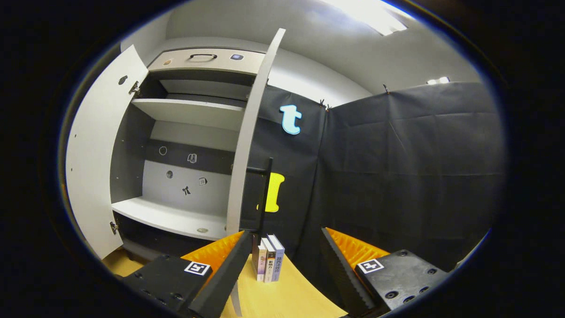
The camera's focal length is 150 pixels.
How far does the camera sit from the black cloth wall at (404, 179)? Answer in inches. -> 23.9 in.
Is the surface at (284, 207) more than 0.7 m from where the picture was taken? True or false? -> True
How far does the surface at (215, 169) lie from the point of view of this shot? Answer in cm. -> 61.2 cm, roughly.
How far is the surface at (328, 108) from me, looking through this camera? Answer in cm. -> 131.6 cm or so.
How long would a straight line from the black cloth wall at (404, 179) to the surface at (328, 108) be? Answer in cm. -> About 99.3 cm apart.
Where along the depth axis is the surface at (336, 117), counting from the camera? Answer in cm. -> 118.3 cm.
